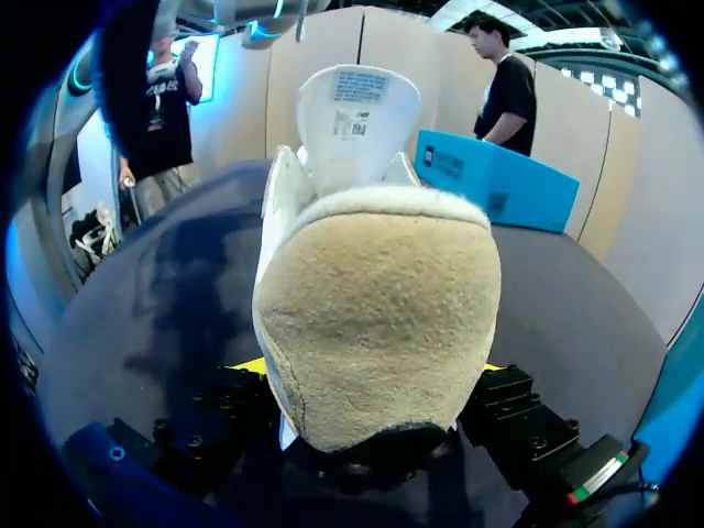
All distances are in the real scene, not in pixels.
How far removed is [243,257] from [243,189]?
0.287 meters

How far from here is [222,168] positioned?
2.091ft

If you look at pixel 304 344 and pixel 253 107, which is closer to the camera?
pixel 304 344

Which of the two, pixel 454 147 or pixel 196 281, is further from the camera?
pixel 454 147

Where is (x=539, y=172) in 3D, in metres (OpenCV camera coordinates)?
(0.324, -0.185, 0.317)

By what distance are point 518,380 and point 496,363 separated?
9.6 cm

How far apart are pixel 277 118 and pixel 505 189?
1774 millimetres

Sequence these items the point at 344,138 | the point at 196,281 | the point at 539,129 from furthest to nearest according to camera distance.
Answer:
the point at 539,129
the point at 196,281
the point at 344,138

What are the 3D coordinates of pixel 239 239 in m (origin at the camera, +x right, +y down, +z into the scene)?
(-0.159, -0.039, 0.256)

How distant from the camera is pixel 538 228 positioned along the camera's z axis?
0.395 metres

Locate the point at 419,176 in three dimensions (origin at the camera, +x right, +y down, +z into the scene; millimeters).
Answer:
(147, -262, 600)

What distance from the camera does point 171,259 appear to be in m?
0.210

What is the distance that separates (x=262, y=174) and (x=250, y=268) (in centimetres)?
44.9

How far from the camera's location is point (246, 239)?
25.8cm

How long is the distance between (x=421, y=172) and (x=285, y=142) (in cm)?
142.2

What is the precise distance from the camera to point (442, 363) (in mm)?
58

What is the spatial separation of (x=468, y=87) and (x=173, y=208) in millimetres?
1966

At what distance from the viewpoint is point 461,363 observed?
5.9 cm

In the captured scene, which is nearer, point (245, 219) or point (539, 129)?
point (245, 219)

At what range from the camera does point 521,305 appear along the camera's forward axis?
7.89 inches

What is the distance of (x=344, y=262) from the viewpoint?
2.00 inches

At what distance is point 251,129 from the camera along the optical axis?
57.95 inches

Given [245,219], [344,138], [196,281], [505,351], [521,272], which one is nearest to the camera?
[344,138]
